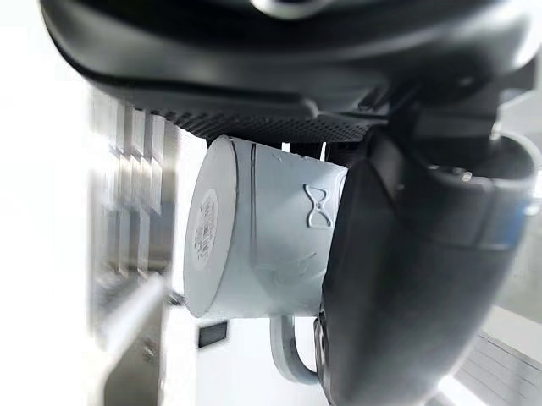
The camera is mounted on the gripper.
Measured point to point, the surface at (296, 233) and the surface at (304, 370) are 4.9 centimeters apart.
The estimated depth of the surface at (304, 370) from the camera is 8.6 centimeters.
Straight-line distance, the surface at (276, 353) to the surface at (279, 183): 6.0 centimeters.
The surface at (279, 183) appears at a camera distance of 7.6 centimeters.
